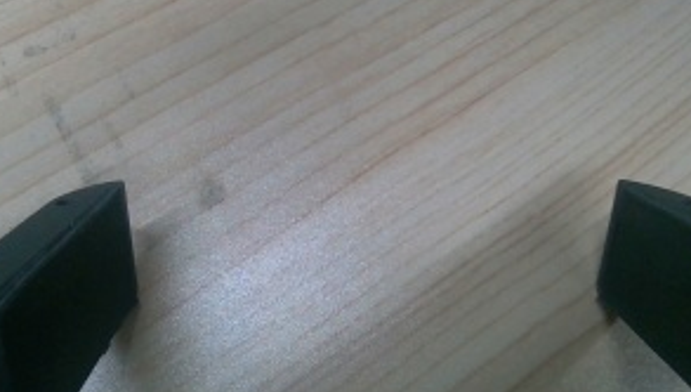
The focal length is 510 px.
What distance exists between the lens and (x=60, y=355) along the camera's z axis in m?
0.07

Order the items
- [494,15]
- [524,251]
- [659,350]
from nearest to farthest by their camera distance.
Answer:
[659,350] → [524,251] → [494,15]

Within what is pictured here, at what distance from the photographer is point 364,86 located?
0.380 ft

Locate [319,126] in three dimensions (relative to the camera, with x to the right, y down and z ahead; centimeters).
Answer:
(-0.6, -1.5, 11.2)

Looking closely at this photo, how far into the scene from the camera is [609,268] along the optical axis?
90mm

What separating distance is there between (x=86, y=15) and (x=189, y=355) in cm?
8.4

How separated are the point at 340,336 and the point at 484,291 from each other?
0.03 metres

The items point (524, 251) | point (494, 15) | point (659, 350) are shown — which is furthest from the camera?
point (494, 15)

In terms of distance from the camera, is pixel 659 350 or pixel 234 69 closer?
pixel 659 350

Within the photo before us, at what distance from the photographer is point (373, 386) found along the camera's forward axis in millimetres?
94

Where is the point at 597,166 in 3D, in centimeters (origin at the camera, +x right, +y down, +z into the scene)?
(5.3, -0.6, 11.2)

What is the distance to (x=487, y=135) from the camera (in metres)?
0.11

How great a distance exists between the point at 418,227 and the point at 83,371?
0.07m

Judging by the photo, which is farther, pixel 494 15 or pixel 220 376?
pixel 494 15

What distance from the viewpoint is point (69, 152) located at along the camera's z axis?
10.6cm

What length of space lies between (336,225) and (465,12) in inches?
2.46

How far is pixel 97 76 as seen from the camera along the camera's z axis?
11.3cm

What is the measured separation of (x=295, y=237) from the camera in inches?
4.05

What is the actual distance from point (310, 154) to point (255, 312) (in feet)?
0.11

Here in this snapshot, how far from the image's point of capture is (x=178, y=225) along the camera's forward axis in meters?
0.10

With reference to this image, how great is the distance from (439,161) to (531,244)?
0.081 ft

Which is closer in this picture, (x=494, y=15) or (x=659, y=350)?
(x=659, y=350)

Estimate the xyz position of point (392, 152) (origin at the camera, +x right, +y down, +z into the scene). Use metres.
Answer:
(0.010, -0.009, 0.110)
